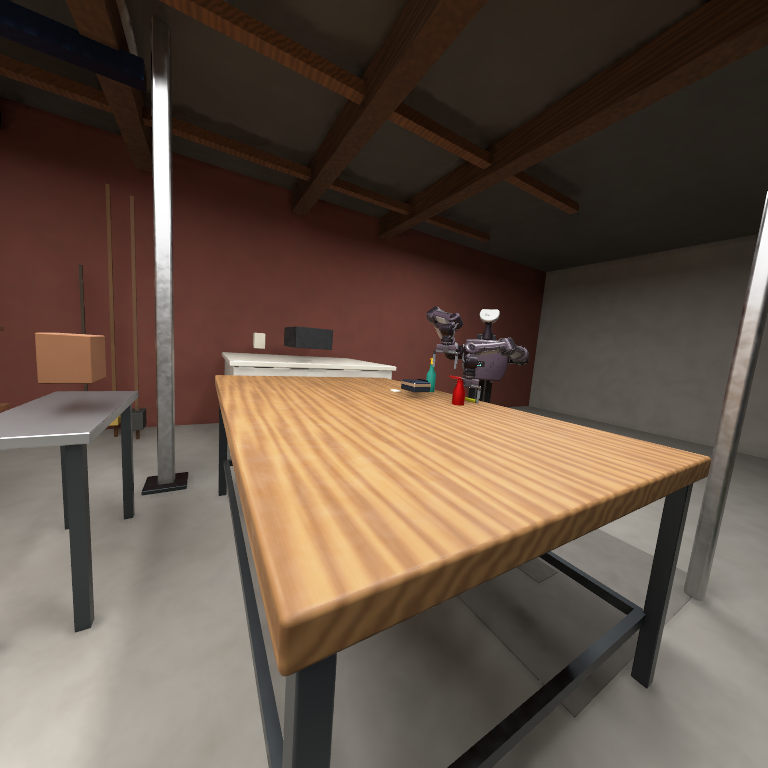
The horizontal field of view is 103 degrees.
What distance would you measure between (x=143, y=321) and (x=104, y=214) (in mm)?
1090

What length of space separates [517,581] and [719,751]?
28.01 inches

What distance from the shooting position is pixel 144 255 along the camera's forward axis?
3317 millimetres

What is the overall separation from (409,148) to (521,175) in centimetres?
113.6

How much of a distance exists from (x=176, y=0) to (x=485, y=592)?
341.3cm

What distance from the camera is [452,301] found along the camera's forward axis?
558.5cm

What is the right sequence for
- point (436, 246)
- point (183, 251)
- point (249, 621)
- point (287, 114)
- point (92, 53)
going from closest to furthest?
point (249, 621) < point (92, 53) < point (287, 114) < point (183, 251) < point (436, 246)

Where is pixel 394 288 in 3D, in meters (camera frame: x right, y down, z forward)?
(0.170, -1.549, 4.937)

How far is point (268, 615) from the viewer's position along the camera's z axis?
35.4cm

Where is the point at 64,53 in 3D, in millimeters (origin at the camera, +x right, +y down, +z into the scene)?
(-1855, -1919, 1767)

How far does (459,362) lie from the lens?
5886 mm

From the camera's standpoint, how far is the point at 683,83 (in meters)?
1.78

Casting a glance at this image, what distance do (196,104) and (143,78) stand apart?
33.10 inches

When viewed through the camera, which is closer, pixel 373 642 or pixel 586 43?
pixel 373 642

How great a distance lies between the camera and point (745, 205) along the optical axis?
3531 mm

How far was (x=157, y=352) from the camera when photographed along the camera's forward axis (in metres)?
2.07

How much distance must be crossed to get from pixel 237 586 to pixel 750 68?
4241 mm

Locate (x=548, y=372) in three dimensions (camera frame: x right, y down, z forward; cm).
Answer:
(367.0, -25.7, 679.0)

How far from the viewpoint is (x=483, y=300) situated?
597.6 centimetres

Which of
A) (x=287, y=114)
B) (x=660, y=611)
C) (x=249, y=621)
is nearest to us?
(x=249, y=621)

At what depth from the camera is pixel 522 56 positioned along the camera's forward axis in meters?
1.98

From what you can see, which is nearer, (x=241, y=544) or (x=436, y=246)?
(x=241, y=544)
